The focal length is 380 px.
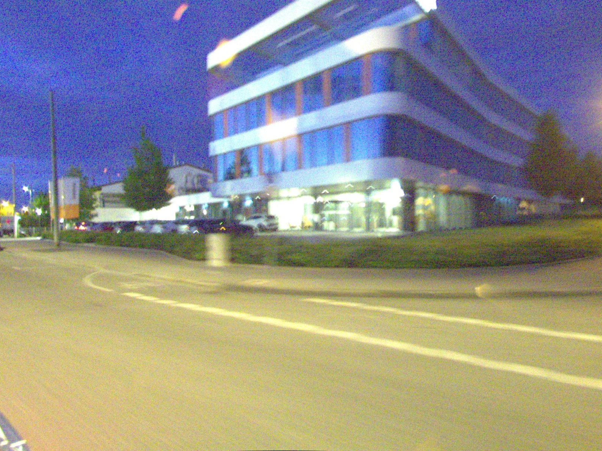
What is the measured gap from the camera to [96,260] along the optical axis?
62.8 ft

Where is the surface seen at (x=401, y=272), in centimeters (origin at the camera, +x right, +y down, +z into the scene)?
(265, 122, 1011)

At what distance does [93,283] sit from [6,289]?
7.09ft

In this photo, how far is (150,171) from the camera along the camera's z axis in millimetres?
31467

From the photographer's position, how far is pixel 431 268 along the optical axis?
10.2 meters

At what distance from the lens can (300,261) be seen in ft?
36.2

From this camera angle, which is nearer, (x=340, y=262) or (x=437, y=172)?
(x=340, y=262)

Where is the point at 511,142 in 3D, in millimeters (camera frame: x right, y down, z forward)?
(24205, -9314, 44247)

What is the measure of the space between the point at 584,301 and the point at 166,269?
40.9 feet

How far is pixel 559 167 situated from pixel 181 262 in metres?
26.5

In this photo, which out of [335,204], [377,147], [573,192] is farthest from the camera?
[573,192]

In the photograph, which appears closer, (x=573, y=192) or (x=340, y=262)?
(x=340, y=262)

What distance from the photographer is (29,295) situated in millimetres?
9075

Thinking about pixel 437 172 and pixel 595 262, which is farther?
pixel 437 172

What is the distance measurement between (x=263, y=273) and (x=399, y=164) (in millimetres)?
12541

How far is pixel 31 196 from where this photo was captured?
7714 centimetres

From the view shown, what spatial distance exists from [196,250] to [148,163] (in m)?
17.9

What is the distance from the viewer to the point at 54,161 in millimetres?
26338

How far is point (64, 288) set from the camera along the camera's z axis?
1035 cm

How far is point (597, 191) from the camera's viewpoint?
43.3 meters

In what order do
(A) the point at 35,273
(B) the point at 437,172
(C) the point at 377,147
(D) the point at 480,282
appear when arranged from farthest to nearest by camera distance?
(B) the point at 437,172 → (C) the point at 377,147 → (A) the point at 35,273 → (D) the point at 480,282

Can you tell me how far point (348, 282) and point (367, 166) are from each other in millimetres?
13089

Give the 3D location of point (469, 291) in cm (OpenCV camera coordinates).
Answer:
(337, 129, 767)
